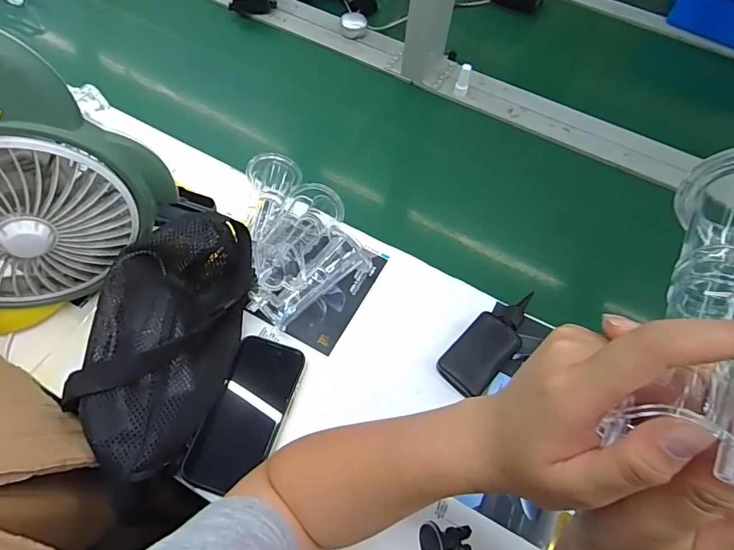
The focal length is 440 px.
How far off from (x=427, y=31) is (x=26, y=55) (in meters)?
0.51

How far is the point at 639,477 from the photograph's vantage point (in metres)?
0.15

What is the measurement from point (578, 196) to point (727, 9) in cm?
56.2

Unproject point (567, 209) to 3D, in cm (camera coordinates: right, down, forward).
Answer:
(27.9, -9.1, 61.6)

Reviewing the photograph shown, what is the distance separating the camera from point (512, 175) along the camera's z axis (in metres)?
0.71

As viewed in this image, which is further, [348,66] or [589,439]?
[348,66]

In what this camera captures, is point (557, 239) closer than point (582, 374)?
No

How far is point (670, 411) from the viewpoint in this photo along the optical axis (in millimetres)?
149

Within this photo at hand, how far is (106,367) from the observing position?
1.285 feet

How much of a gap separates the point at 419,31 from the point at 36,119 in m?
0.51

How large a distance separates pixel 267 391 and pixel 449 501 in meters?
0.21

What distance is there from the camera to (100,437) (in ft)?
1.20

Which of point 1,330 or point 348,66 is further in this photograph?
point 348,66

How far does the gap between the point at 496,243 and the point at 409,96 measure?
319mm

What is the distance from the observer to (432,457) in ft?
0.83

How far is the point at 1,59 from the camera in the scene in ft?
1.05

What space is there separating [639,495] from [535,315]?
0.33 m

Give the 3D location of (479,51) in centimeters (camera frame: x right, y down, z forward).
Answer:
(34.7, -69.1, 137.2)

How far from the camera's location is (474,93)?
2.366 ft

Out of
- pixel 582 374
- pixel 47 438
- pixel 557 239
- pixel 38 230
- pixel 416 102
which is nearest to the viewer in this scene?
pixel 582 374

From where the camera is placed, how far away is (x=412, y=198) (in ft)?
2.90

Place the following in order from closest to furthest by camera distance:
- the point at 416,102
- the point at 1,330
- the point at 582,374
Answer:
the point at 582,374 < the point at 1,330 < the point at 416,102

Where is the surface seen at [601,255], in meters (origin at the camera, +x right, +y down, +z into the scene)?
(0.293, -0.025, 0.555)
